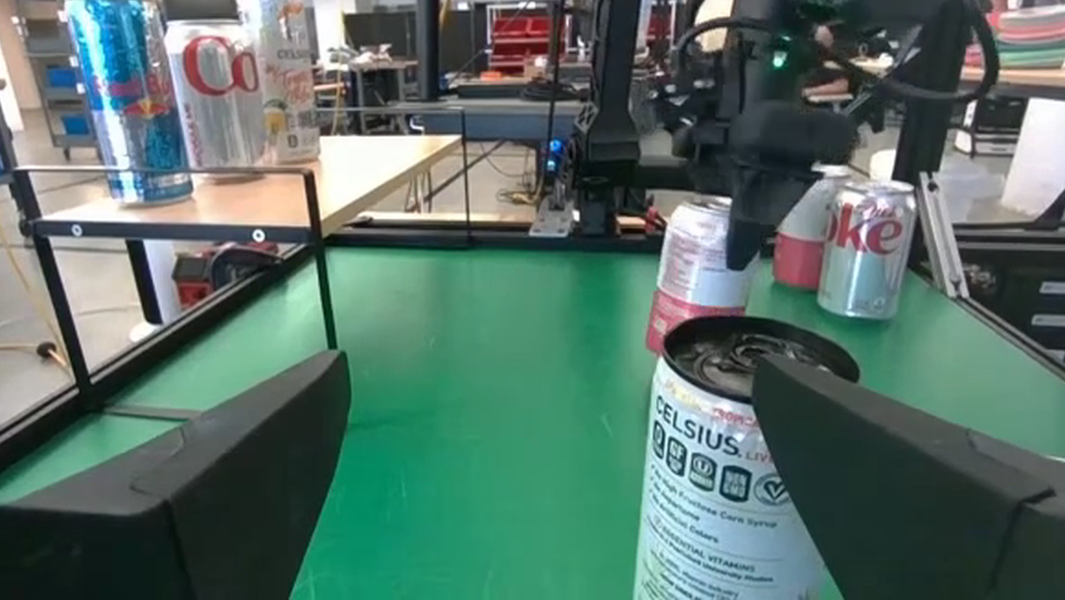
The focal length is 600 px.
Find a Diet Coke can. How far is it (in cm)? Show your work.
Position in the image: (872, 205)
Edges: (858, 315), (877, 182)
Apparent size = sqrt((877 - 858)^2 + (315 - 182)^2) = 134 px
True size: about 12.0 cm
Distance from the camera = focal length * true size / apparent size = 600 * 12.0 / 134 = 53.7 cm
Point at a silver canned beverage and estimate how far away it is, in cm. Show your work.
Position in the image: (210, 54)
Edges: (206, 21), (231, 166)
Apparent size = sqrt((231 - 206)^2 + (166 - 21)^2) = 147 px
True size: about 11.0 cm
Distance from the camera = focal length * true size / apparent size = 600 * 11.0 / 147 = 44.9 cm
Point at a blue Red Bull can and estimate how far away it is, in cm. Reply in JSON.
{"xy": [116, 26], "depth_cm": 36.1}
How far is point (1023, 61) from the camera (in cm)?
172.8
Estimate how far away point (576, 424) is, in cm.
40.6
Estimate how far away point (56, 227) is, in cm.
37.7
